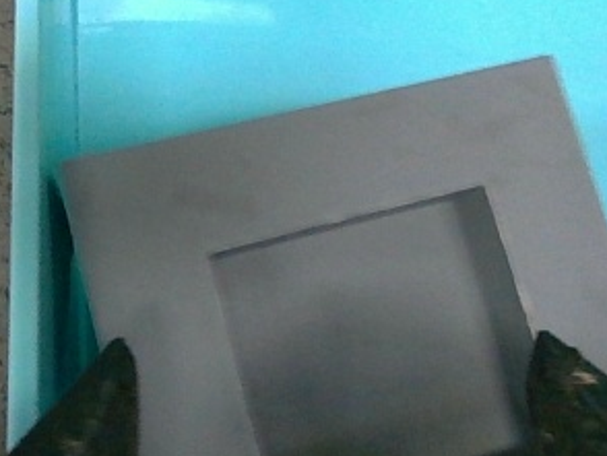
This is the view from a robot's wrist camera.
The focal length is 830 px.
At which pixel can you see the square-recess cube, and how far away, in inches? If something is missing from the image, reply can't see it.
411,151, 6.2 inches
